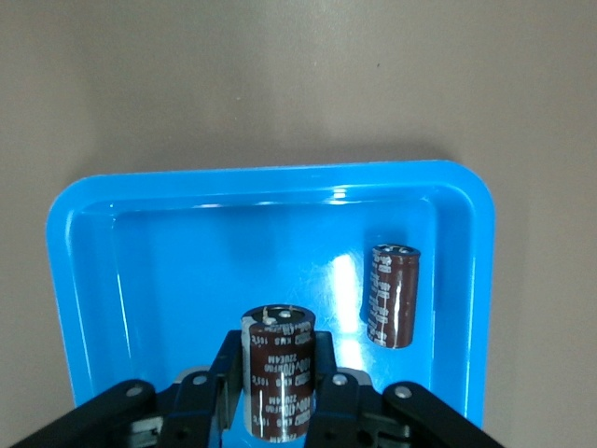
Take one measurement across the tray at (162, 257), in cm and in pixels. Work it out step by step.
True size ≈ 26.2 cm
Opposite edges: (52, 271), (489, 294)
Size in pixels = √((489 - 52)² + (294 - 271)²) = 438 px
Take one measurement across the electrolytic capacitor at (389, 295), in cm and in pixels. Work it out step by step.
True size ≈ 2.7 cm
Opposite edges: (371, 294), (415, 298)
Size in pixels = √((415 - 371)² + (298 - 294)²) = 44 px
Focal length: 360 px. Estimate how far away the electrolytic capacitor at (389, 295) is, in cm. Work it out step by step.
Depth = focal length × true size / size in pixels = 360 × 2.7 / 44 = 22.1 cm
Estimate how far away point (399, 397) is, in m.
0.107
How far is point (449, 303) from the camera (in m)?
0.240
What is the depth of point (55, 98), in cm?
22.2
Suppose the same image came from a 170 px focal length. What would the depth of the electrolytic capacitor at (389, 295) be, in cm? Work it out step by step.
Depth = focal length × true size / size in pixels = 170 × 2.7 / 44 = 10.4 cm
